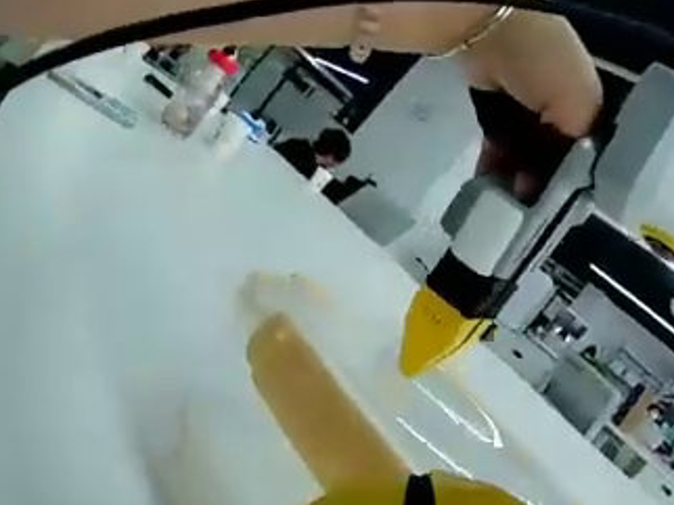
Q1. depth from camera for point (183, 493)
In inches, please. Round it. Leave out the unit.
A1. 6

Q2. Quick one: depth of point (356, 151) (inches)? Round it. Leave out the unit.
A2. 141

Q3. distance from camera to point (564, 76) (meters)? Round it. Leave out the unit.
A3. 0.17

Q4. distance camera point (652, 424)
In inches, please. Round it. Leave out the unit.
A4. 80

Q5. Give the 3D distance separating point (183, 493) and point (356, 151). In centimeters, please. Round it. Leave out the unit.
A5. 356

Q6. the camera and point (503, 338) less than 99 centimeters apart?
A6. Nope.

